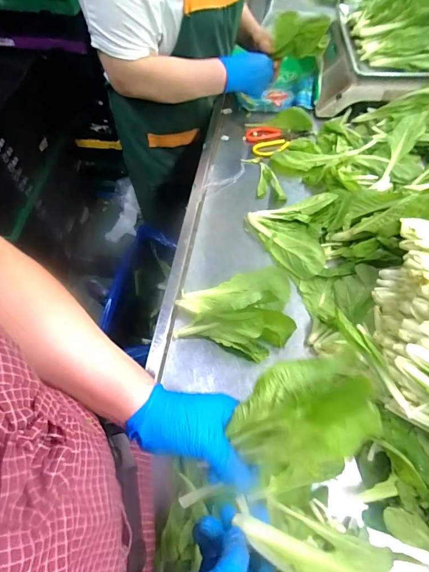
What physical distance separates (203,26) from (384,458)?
0.842 m

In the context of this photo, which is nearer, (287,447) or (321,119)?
(287,447)

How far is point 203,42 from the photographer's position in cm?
76.9

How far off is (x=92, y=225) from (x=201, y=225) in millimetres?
1254

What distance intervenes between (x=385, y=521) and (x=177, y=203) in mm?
871

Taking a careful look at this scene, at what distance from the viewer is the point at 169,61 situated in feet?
2.223

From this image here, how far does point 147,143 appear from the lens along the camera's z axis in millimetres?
887

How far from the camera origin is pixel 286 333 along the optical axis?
56.2cm

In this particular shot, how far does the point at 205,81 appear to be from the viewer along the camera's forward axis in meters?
0.724

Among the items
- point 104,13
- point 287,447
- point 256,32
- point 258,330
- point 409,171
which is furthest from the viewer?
point 256,32

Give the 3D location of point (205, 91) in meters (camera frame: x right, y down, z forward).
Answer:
(-0.019, -0.406, 0.739)

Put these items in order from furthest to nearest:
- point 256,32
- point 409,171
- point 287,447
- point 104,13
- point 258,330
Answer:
point 256,32 > point 409,171 > point 104,13 > point 258,330 > point 287,447

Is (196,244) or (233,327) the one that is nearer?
(233,327)

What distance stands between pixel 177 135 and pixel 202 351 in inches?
22.73

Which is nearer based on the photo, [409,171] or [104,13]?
[104,13]

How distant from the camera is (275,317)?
0.564 metres

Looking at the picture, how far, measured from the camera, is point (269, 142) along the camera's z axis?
2.688 feet

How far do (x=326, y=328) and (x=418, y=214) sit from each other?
22.9cm

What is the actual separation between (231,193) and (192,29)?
0.337m

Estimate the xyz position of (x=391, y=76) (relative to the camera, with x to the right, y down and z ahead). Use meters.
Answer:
(0.408, -0.484, 0.796)

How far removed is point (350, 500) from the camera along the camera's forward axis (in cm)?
49.0

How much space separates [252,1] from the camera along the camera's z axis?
1.241 metres

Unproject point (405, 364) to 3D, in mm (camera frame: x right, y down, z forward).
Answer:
(214, 88, 385)
